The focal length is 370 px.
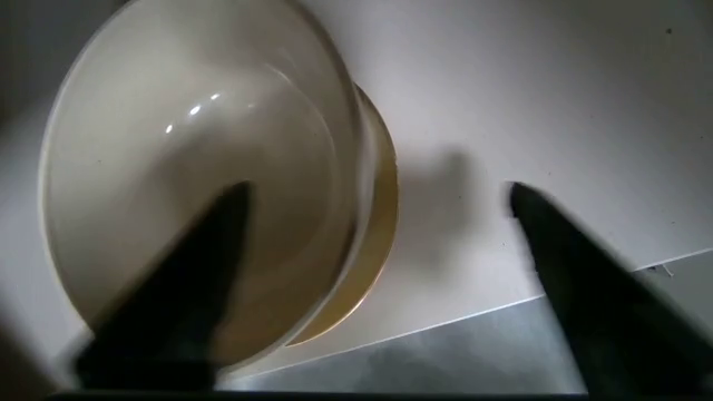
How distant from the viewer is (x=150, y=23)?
13.0 cm

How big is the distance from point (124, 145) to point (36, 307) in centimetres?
15.7

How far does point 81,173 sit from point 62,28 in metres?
0.164

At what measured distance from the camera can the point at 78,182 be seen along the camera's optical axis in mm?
135

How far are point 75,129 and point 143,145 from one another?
24mm

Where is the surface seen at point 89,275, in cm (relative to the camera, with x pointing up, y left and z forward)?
(-2.8, 9.5, 12.9)

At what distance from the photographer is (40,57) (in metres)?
0.238

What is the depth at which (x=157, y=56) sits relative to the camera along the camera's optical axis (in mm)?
139

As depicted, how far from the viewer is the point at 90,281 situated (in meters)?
0.128

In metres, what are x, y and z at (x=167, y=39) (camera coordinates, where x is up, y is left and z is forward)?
(0.060, 0.070, 0.136)

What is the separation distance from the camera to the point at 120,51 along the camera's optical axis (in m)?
0.133

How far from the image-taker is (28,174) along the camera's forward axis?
0.764 feet

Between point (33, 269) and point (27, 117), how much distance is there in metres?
0.100

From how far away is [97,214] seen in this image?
0.139 meters

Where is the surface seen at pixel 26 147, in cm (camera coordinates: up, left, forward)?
(3.4, 21.5, 23.6)

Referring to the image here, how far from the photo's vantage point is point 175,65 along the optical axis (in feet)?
0.473
